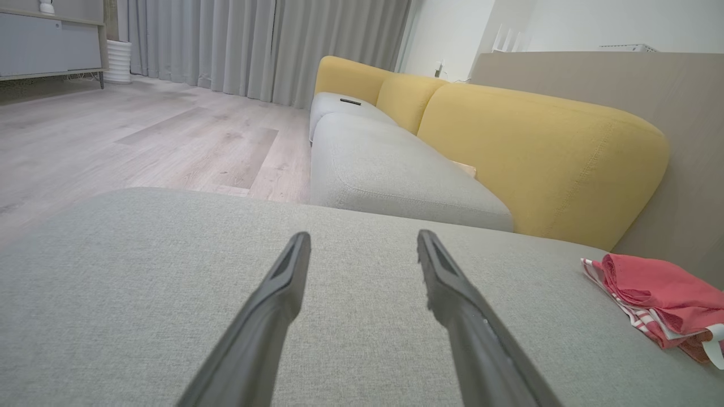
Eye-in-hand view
Does the gap between the lens and pixel <571, 333> exceed 20 inches?
nope

I want to know how far pixel <80, 134> is from the camera. (Unit: inches) Tell me briefly.
The camera is separated from pixel <80, 134> by 52.6 inches.

Tell me whether pixel <362, 179> is closer to the camera than pixel <313, 83>.
yep

which is nearer, pixel <89, 298> or pixel <485, 251>
Tell me briefly.
Of pixel <485, 251> and pixel <89, 298>, the one nearer the lens is pixel <89, 298>.

Depth to pixel <438, 157>, please. (Unit: inches) Tell me briefly.
The range from the camera to pixel <438, 157> is 43.2 inches.

I need the actual distance from pixel <313, 83> to pixel <438, 157>, not the on-screen one. (Unit: inches) Tell me briefly.
As the crow flies, pixel <313, 83> to pixel <438, 157> is 114.9 inches.

